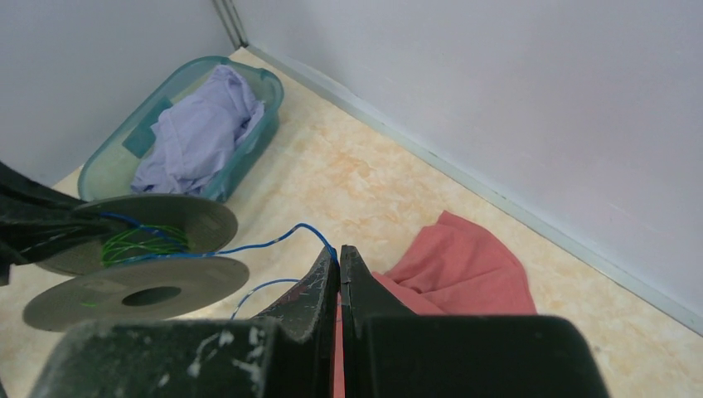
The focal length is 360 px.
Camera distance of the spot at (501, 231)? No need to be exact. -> Around 56 centimeters
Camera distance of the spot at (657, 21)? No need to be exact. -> Around 30 centimeters
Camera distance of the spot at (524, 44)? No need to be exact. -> Around 39 centimeters
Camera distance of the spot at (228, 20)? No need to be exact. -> Around 82 centimeters
